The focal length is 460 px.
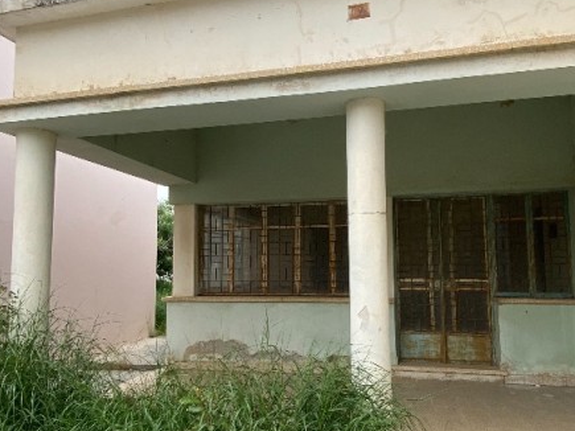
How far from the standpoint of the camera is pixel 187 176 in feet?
21.6

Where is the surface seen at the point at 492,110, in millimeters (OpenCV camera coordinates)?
(2570, -1310, 5693)

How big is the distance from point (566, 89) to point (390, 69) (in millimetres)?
1270

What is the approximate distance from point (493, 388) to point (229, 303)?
11.5 feet

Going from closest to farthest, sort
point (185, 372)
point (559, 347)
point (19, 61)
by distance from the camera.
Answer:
1. point (185, 372)
2. point (19, 61)
3. point (559, 347)

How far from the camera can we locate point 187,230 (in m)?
6.74

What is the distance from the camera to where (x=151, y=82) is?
12.3ft

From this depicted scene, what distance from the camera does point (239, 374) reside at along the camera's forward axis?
298 centimetres

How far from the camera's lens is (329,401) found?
2.65 metres

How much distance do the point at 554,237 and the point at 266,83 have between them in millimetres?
4249

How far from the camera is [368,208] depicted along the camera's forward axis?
3205mm

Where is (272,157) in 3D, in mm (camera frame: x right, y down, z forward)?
(-199, -805, 6498)

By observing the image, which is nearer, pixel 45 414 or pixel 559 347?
pixel 45 414

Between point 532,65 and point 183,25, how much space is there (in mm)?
2607

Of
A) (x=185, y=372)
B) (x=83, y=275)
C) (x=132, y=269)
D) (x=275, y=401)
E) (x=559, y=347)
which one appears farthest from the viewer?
(x=132, y=269)

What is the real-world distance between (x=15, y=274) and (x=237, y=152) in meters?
3.43

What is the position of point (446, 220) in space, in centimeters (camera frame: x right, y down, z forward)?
(207, 7, 588)

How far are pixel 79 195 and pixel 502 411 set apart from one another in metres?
7.11

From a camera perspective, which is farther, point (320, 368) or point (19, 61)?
point (19, 61)

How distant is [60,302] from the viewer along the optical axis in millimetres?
7386

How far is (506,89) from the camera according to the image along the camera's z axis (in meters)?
3.17

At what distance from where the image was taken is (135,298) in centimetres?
956

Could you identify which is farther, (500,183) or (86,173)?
(86,173)
